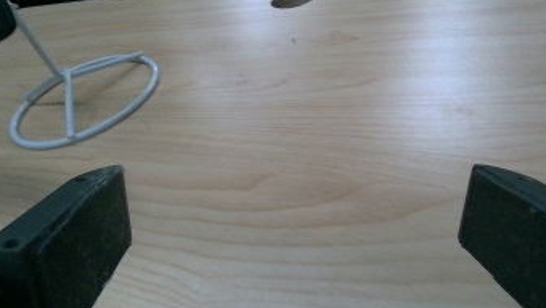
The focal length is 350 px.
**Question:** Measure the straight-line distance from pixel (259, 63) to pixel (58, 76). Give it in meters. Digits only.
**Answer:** 0.169

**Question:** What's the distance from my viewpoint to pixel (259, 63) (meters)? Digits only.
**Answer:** 0.296

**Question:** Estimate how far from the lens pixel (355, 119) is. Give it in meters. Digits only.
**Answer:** 0.220

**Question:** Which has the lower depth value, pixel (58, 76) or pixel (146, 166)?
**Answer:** pixel (146, 166)

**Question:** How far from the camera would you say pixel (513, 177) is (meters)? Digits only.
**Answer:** 0.084

